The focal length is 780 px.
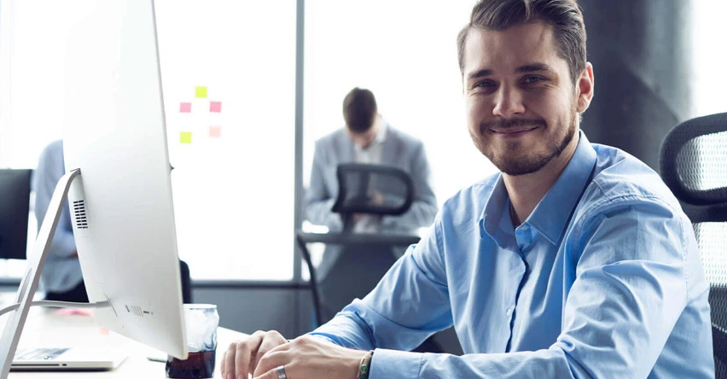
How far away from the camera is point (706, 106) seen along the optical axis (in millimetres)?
3134

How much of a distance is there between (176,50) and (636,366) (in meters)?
4.02

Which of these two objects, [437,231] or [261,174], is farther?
[261,174]

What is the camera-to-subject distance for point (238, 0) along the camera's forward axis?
180 inches

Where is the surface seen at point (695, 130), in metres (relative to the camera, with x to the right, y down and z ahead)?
(0.61, -0.11, 1.44)

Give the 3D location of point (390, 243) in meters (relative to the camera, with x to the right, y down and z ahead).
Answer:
(0.10, 0.21, 2.97)

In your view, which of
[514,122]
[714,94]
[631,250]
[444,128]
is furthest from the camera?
[444,128]

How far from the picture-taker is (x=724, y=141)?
4.58 feet

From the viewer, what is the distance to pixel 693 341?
1.13 metres

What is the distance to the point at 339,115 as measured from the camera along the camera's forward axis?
4.67 meters

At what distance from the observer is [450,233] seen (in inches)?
56.5

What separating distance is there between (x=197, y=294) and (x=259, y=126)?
1.05 m

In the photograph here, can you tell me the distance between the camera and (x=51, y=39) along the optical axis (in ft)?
14.8

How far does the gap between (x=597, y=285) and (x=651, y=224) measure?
5.3 inches

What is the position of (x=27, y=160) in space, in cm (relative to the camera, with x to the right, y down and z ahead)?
(-197, -17, 457)

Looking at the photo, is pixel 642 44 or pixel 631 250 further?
pixel 642 44

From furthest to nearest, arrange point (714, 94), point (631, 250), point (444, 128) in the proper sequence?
1. point (444, 128)
2. point (714, 94)
3. point (631, 250)

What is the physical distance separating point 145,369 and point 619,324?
791mm

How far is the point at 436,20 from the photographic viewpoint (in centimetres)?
456

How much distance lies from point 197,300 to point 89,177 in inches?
145

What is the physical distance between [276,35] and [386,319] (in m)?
3.43

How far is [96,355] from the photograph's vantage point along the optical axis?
1387mm
